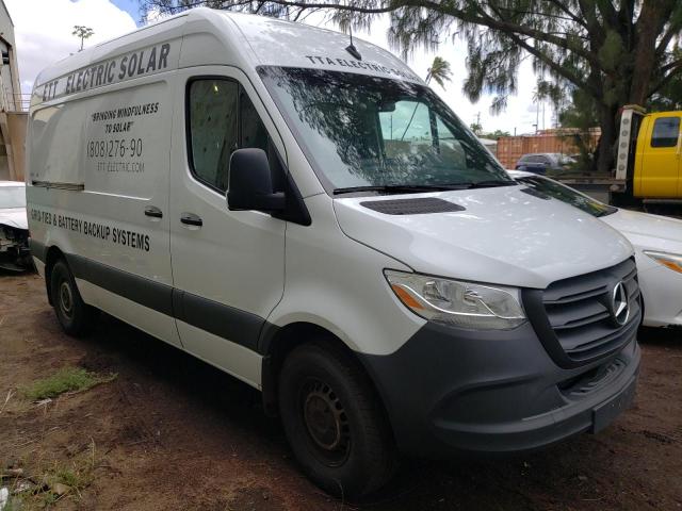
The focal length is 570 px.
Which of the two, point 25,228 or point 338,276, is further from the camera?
point 25,228

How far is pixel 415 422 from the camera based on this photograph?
2.35 meters

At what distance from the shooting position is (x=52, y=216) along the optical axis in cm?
538

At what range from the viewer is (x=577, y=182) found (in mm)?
10359

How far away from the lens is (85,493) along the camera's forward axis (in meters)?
2.92

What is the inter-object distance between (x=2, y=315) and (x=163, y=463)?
4.40 metres

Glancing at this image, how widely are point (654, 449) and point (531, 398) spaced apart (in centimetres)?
155

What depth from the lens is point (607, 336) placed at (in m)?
2.59

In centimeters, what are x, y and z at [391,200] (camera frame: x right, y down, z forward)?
(24, -27, 275)

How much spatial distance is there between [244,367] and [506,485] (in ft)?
5.02

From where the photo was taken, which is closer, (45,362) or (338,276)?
(338,276)

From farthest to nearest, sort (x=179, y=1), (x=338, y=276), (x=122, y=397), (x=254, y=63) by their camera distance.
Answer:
(x=179, y=1) → (x=122, y=397) → (x=254, y=63) → (x=338, y=276)

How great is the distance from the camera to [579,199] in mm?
6160

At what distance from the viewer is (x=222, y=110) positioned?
3340 millimetres

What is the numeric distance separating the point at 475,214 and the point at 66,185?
389 cm

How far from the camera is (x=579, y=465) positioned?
3.12 metres

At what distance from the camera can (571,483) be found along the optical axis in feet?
9.69

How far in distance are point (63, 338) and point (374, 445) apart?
414 centimetres

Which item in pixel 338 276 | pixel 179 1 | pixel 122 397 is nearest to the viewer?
pixel 338 276

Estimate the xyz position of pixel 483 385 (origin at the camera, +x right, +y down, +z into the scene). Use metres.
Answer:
(0.56, 0.51, 2.23)

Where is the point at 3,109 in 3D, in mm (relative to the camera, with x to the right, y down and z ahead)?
(-14042, -6100, 23688)

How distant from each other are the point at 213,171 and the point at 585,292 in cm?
214

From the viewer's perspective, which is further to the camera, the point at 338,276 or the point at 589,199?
the point at 589,199
